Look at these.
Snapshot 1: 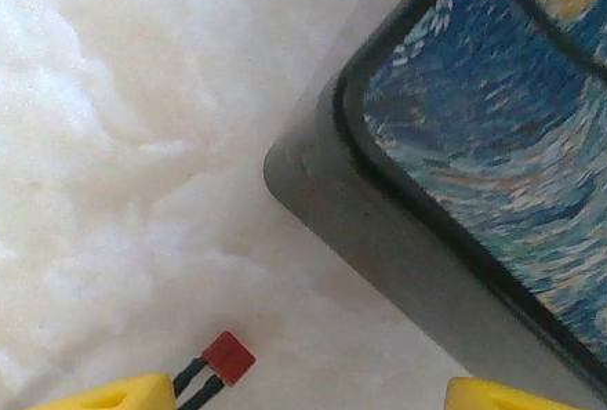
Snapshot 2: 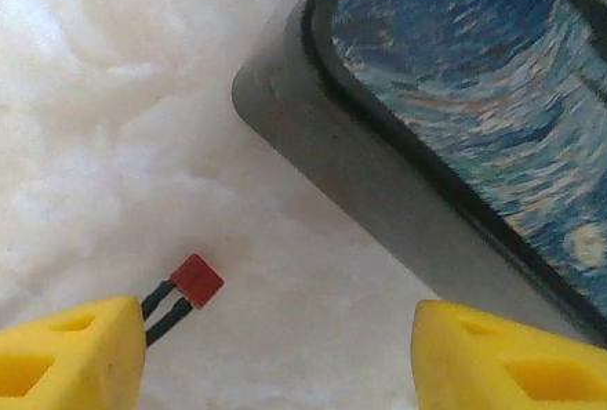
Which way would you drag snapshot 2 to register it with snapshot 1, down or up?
down
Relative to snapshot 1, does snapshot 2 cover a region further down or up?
down
